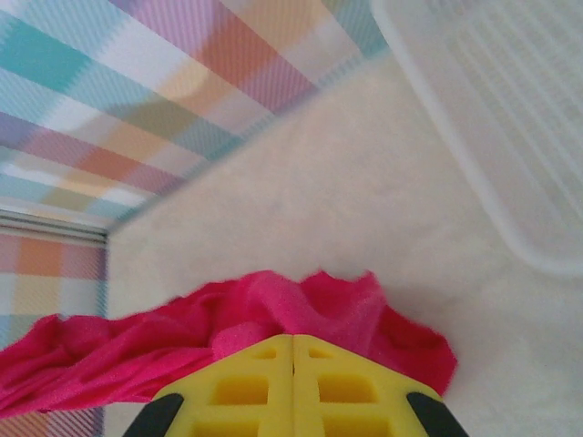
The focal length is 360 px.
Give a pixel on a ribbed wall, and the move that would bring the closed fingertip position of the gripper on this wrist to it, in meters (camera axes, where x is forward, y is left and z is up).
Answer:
(492,118), offset (0.288, -0.218, 0.143)

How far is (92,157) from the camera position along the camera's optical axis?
2.125 feet

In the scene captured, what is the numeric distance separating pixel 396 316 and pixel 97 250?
2.705 feet

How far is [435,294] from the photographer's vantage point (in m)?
0.382

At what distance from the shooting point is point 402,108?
17.83 inches

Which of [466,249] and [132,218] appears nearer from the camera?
[466,249]

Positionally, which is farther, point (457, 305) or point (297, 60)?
point (297, 60)

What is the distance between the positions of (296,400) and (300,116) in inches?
21.07

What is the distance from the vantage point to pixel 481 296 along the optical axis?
356 mm

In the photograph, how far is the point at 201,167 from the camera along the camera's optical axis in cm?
70.9

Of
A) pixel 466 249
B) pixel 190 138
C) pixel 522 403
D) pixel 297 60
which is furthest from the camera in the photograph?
pixel 190 138

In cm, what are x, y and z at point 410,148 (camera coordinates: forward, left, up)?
(43.5, -15.0, 8.7)

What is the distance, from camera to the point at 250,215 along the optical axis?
0.583m

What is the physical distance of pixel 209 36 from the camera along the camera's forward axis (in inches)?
18.17

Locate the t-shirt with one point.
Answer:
(273, 314)

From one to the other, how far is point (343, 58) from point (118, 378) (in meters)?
0.495

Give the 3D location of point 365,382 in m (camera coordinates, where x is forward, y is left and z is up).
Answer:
(0.070, -0.015, -0.032)

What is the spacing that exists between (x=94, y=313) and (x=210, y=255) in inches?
17.44

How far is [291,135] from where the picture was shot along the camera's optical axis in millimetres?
564
